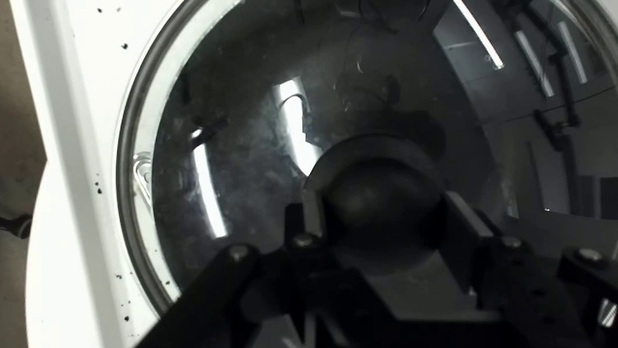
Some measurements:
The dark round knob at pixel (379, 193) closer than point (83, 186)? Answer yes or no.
Yes
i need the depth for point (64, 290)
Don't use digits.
Forty-two centimetres
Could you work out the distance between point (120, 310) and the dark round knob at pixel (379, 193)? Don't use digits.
Thirty-four centimetres
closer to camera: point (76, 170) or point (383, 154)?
Point (383, 154)
